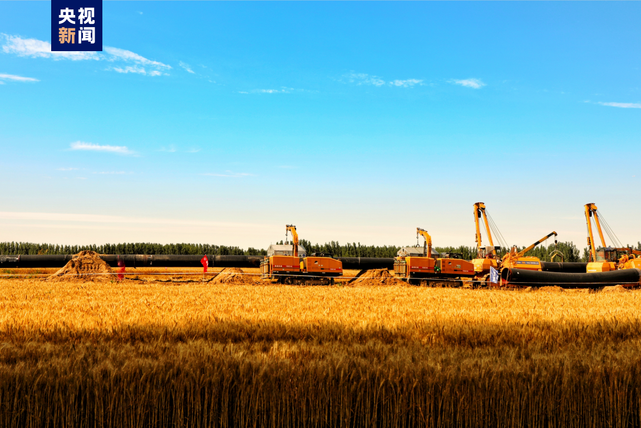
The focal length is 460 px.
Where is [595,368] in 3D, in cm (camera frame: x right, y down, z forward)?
(374, 211, 622)

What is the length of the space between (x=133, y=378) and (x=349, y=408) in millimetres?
2617

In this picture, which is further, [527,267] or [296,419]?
[527,267]

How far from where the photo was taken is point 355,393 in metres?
5.57

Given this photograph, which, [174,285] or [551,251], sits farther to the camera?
[551,251]

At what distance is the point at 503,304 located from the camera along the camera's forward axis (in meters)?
18.2

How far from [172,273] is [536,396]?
115ft

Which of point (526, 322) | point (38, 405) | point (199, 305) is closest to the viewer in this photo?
point (38, 405)

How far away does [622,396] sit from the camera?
5.92m

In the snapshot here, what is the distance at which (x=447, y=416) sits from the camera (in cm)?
551

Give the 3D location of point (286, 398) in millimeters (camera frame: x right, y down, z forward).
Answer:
(-401, 2196, 5441)

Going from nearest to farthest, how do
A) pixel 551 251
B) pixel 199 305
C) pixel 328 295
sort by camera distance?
pixel 199 305
pixel 328 295
pixel 551 251

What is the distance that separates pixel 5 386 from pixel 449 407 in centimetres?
530

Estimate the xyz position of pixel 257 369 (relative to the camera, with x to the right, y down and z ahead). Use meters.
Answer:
(-0.81, 2.01, 5.88)

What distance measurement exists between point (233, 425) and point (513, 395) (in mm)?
3440

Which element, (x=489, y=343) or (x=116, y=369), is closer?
(x=116, y=369)

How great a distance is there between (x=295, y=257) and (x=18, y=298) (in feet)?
59.6

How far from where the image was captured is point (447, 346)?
330 inches

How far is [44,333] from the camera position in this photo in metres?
9.46

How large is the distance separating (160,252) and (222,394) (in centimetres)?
6097

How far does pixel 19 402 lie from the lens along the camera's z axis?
5348mm

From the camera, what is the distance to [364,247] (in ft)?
222

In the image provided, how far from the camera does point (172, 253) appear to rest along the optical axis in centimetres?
6306
